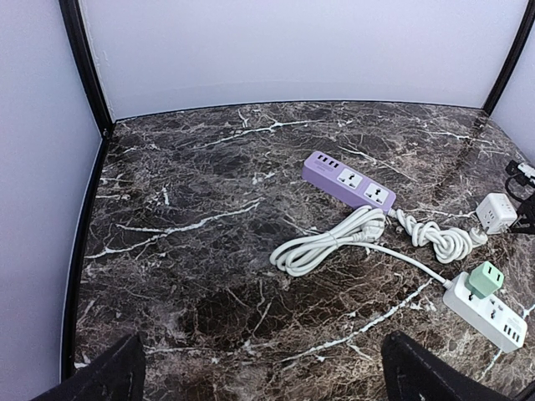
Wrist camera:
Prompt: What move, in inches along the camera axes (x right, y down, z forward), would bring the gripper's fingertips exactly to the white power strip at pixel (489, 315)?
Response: (12.7, 4.2, 7.9)

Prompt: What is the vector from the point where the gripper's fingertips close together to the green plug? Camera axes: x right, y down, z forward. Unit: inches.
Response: (11.6, 1.9, 7.7)

